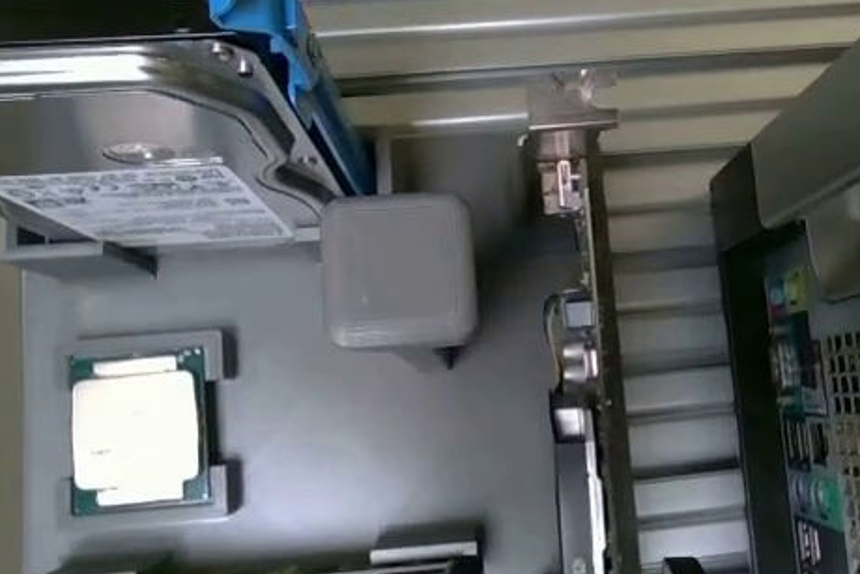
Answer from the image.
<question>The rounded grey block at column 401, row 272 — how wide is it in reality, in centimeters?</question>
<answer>2.8</answer>
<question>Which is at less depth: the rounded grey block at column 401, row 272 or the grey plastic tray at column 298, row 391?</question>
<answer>rounded grey block</answer>
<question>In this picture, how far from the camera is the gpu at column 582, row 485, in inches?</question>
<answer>7.7</answer>
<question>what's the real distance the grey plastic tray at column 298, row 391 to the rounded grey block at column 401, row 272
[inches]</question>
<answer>6.0</answer>
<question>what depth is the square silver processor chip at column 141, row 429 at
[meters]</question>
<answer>0.251</answer>
